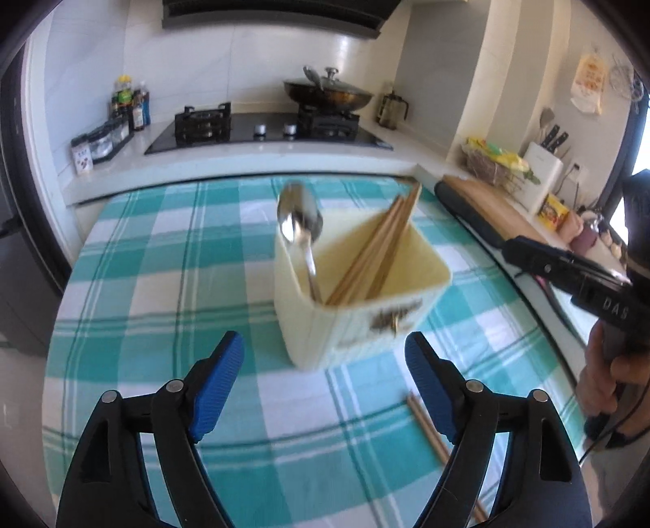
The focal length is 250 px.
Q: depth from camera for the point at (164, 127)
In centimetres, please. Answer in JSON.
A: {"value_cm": 67.9}
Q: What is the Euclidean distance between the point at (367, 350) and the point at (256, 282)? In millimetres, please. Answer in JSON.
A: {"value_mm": 176}
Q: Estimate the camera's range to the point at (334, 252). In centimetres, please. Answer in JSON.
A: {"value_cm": 30.0}
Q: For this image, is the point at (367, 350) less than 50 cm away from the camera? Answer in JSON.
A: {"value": true}
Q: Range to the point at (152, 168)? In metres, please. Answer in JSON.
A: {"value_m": 0.444}
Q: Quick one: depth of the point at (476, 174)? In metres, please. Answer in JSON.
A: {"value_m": 0.720}
